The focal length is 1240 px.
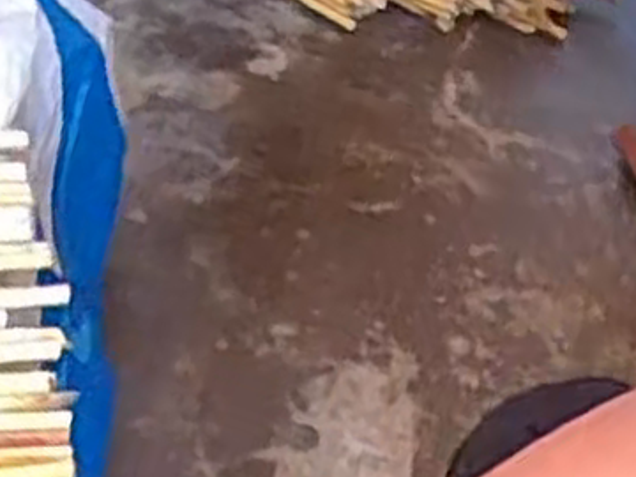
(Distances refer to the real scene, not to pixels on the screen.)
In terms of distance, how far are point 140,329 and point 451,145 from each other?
1.198ft

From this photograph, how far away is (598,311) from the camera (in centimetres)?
102.0

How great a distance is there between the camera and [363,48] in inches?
49.68

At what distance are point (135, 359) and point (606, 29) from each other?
25.78 inches

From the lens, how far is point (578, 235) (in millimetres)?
1080

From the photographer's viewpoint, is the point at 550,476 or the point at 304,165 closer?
the point at 550,476

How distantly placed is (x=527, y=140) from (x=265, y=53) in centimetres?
28.1

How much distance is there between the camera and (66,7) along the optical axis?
35.60 inches

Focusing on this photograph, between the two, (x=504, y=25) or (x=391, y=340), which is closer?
(x=391, y=340)

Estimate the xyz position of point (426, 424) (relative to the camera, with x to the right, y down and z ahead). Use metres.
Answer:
(0.085, 0.146, 0.969)

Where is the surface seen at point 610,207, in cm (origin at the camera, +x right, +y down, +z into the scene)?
(25.8, -2.7, 108.8)

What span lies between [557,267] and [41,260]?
20.72 inches

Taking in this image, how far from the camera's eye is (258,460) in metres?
0.947

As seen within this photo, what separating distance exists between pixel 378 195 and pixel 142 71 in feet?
0.898

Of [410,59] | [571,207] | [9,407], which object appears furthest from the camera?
[410,59]

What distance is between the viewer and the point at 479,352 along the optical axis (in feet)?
3.320

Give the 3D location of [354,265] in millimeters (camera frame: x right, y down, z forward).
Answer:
(32, 24, 1088)

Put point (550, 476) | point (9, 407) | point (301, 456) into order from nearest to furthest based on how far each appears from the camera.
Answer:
1. point (550, 476)
2. point (9, 407)
3. point (301, 456)

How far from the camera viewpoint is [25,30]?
2.692ft

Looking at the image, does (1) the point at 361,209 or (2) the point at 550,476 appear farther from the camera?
(1) the point at 361,209

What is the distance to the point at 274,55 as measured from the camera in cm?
126.6

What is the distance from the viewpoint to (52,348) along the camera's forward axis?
628 mm
